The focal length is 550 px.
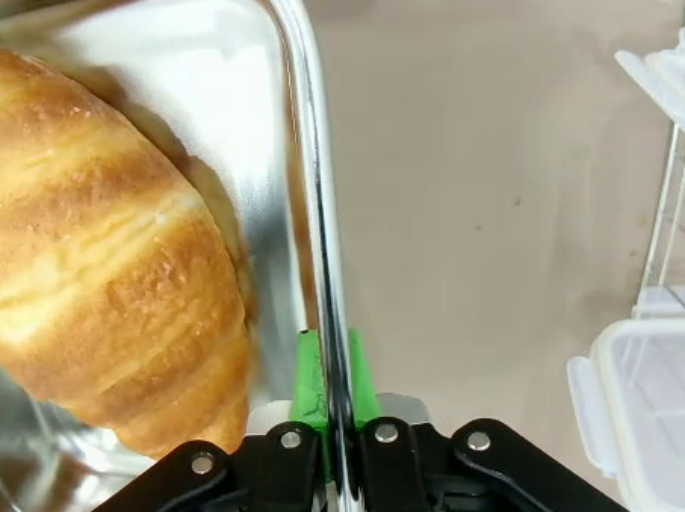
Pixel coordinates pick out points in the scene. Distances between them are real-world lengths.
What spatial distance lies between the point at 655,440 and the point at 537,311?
114mm

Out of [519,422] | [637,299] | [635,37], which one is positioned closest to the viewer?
[635,37]

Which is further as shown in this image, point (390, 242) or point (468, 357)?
point (468, 357)

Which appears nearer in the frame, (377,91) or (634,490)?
(634,490)

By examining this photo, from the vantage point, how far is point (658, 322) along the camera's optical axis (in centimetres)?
28.9

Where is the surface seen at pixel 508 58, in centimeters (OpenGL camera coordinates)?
(8.5, 10.1, -26.1)

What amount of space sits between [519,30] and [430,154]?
81 mm

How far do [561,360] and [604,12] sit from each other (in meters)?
0.217

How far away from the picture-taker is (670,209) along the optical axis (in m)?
0.285

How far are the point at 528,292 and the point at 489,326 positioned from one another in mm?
33

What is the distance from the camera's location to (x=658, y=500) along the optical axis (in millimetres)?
204

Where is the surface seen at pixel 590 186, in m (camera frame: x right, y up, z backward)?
(0.139, 0.039, -0.286)

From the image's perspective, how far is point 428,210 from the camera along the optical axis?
11.88 inches

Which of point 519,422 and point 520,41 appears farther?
point 519,422

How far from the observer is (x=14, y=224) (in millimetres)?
149

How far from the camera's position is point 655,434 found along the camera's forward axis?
0.770 feet

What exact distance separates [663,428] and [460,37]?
0.740 ft

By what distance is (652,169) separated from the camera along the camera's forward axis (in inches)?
10.92

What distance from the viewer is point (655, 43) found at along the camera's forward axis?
247 mm

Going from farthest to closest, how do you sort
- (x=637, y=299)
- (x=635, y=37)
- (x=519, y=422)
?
(x=519, y=422), (x=637, y=299), (x=635, y=37)

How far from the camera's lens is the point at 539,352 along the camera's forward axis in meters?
0.337

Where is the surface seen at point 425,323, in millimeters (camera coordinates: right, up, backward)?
(51, -42, -334)

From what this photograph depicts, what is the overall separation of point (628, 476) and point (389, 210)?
0.615 ft
